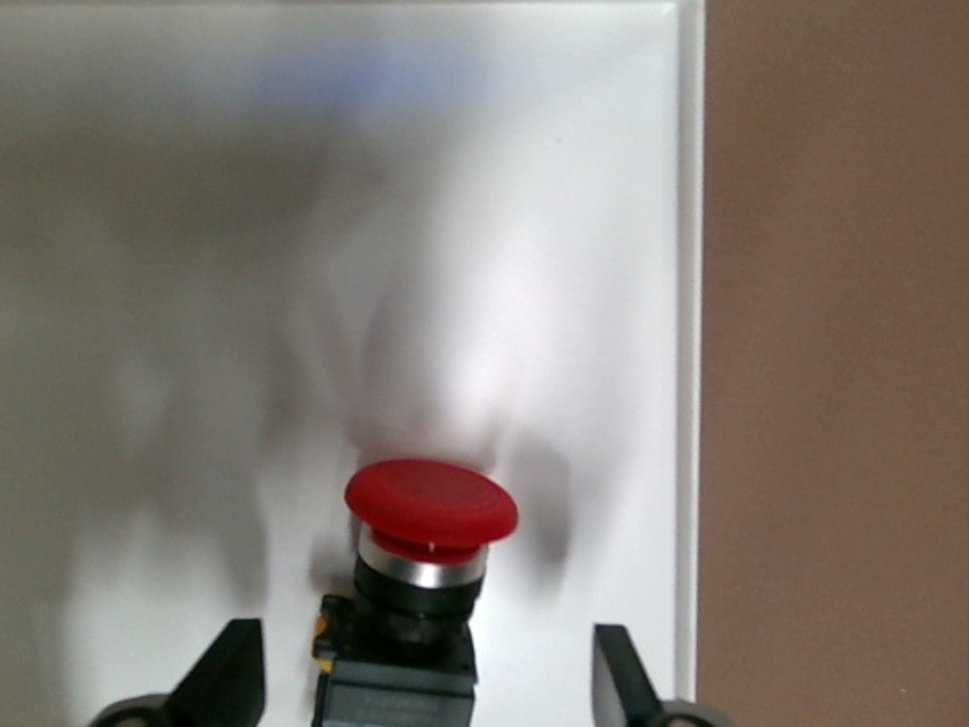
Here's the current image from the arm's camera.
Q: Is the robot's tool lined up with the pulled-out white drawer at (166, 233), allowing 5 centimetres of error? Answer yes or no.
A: no
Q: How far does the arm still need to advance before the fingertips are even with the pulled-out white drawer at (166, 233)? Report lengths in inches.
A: About 0.4 inches.
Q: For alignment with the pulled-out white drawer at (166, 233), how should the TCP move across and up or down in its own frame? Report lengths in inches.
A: Left by 2.4 inches and up by 3.9 inches.
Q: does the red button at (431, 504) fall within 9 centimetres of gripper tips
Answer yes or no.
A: yes
